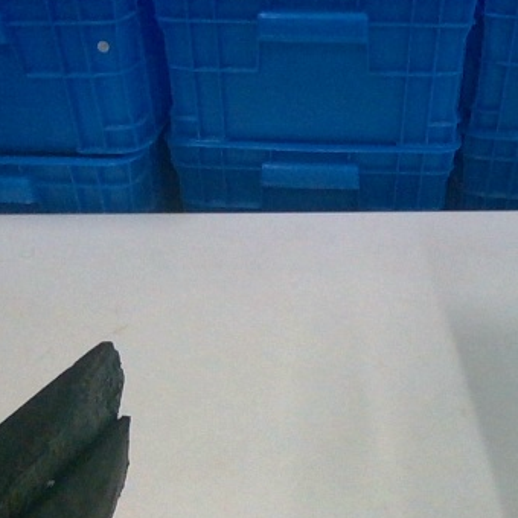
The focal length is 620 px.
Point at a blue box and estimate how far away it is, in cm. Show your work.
Location: (224, 177)
Edges: (178, 174), (447, 180)
Span in pixels = sqrt((447 - 178)**2 + (180 - 174)**2) = 269 px
True span ~ 28.9 cm
Distance from the camera = focal length * true span / span in pixels = 620 * 28.9 / 269 = 66.6 cm
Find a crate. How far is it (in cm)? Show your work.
Location: (346, 63)
Edges: (164, 38), (464, 41)
Span in pixels = sqrt((464 - 164)**2 + (41 - 38)**2) = 300 px
True span ~ 28.6 cm
Distance from the camera = focal length * true span / span in pixels = 620 * 28.6 / 300 = 59.1 cm
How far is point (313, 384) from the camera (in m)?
0.422
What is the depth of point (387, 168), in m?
0.650
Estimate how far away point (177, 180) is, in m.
0.714
